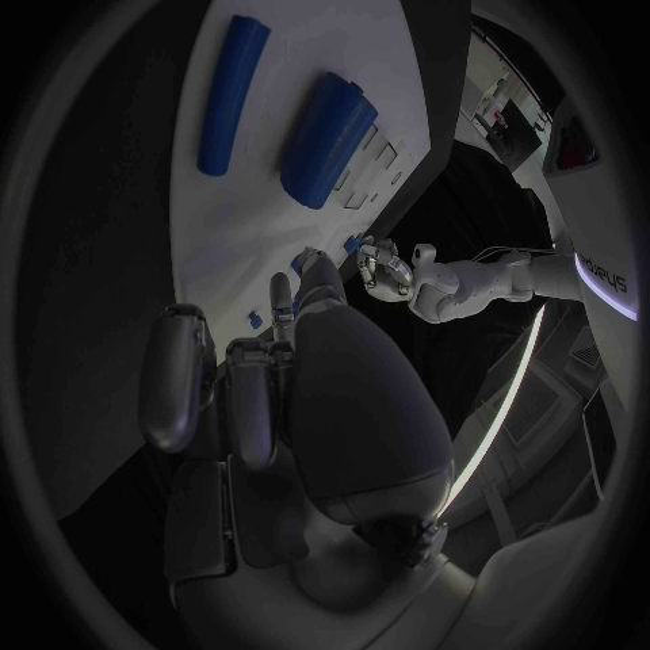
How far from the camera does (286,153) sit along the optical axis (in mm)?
95

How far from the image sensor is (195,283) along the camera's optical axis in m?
0.098

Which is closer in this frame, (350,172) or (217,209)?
(217,209)

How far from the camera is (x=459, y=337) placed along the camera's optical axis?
100.0cm

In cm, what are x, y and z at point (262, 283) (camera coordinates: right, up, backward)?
(-5.8, 3.0, -17.4)

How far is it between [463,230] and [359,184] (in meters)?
1.268

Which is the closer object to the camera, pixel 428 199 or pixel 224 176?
pixel 224 176

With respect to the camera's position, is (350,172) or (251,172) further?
(350,172)

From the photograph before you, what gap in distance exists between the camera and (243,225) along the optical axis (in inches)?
4.50

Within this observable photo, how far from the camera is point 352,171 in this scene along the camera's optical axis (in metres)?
0.136

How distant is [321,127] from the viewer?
0.074 metres

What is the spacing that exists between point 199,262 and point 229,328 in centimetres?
9.2

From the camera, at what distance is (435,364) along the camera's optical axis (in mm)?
999

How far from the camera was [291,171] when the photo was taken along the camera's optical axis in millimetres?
89

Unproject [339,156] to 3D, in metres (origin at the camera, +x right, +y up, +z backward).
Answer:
(0.010, 0.072, -0.083)

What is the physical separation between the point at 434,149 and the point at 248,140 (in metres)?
0.398

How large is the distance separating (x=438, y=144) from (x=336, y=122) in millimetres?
366

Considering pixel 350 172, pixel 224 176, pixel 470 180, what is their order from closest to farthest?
pixel 224 176 → pixel 350 172 → pixel 470 180

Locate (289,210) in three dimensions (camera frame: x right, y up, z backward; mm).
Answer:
(-27, 75, -142)

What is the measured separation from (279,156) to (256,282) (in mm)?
93

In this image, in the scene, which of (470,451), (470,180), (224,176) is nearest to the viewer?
(224,176)

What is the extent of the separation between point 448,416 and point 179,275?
148.3cm

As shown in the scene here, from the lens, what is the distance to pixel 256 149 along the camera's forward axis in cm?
7.8
